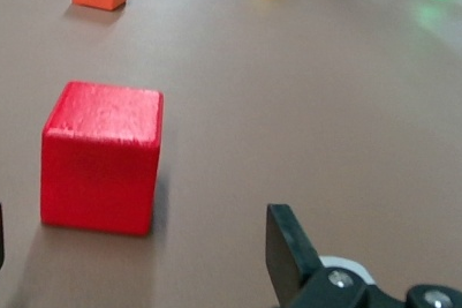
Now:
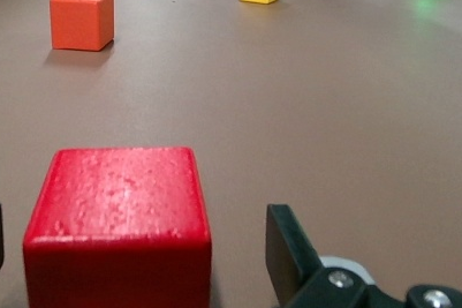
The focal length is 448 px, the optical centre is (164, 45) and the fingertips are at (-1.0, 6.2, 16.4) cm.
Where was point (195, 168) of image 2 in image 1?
[161, 106]
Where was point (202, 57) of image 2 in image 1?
[199, 28]
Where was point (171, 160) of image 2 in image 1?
[146, 98]
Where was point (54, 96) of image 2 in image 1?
[69, 44]
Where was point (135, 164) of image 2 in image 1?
[121, 97]
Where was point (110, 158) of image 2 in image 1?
[104, 91]
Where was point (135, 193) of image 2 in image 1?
[117, 114]
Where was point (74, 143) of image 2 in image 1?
[81, 79]
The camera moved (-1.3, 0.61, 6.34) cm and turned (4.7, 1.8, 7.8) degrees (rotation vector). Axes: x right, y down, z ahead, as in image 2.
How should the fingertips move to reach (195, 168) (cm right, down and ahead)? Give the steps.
Match in image 1: (161, 106)
Lens distortion: small
With the camera's turn undone = (161, 106) rotated by (-4.7, -1.8, -7.8) degrees = (158, 145)
Disparity in x = 158 − 195 = -37 px
Pixels from centre = 158 − 164 = -6 px
Depth = (focal length × move right − pixels from centre × move ahead) ÷ disparity = (448 × (-1.3) − (-6) × 6.34) ÷ (-37) = (-582.4 − (-38.04)) ÷ (-37) = -544.36 ÷ (-37) = 14.7 cm
Right of the camera = (x − centre x) × depth ÷ focal length = (195 − 164) × 14.7 ÷ 448 = 1.0 cm
Down from the camera = (y − centre y) × depth ÷ focal length = (168 − 45) × 14.7 ÷ 448 = 4.0 cm
From the fingertips = (right, down, depth) − fingertips = (1.0, 4.0, 14.7) − (-1.0, 6.2, 16.4) = (2.0, -2.2, -1.7) cm
Between the fingers? no
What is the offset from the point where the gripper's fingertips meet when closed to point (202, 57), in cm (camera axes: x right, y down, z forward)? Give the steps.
Match in image 1: (199, 28)
Lens distortion: small
With the camera's turn undone = (199, 28) rotated by (-4.7, -1.8, -7.8) degrees = (185, 61)
Disparity in x = 185 − 202 = -17 px
Pixels from centre = 185 − 164 = 21 px
Depth = (focal length × move right − pixels from centre × move ahead) ÷ disparity = (448 × (-1.3) − 21 × 6.34) ÷ (-17) = (-582.4 − 133.14) ÷ (-17) = -715.54 ÷ (-17) = 42.1 cm
Right of the camera = (x − centre x) × depth ÷ focal length = (202 − 164) × 42.1 ÷ 448 = 3.6 cm
Down from the camera = (y − centre y) × depth ÷ focal length = (57 − 45) × 42.1 ÷ 448 = 1.1 cm
From the fingertips = (right, down, depth) − fingertips = (3.6, 1.1, 42.1) − (-1.0, 6.2, 16.4) = (4.6, -5.1, 25.7) cm
Between the fingers? no
